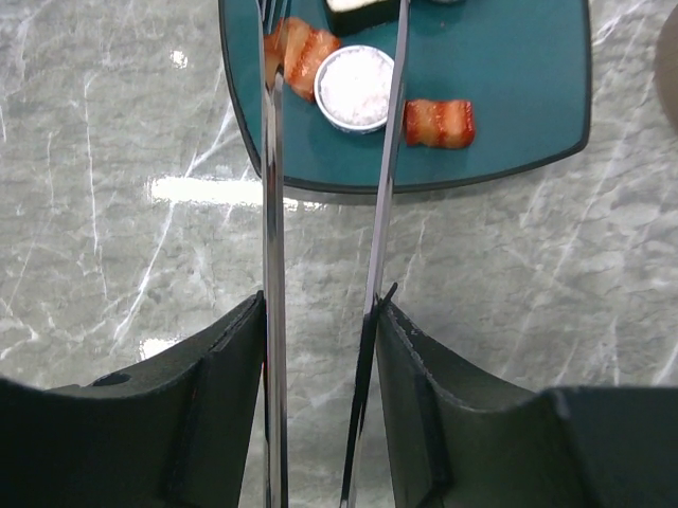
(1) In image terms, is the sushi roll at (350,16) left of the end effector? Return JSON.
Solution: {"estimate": false}
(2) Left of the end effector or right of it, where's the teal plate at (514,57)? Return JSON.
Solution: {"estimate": "right"}
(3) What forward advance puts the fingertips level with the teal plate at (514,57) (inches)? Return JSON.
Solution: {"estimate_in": 5.4}
